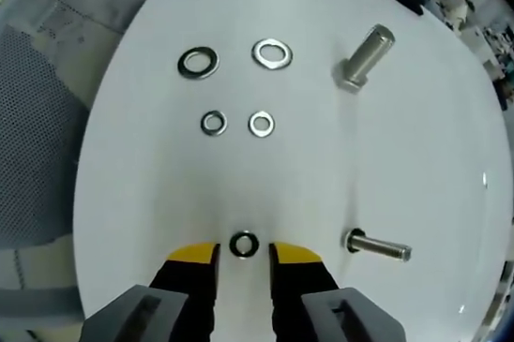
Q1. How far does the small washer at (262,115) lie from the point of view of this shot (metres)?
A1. The small washer at (262,115) sits about 0.141 m away.

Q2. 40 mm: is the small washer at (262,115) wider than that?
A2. No.

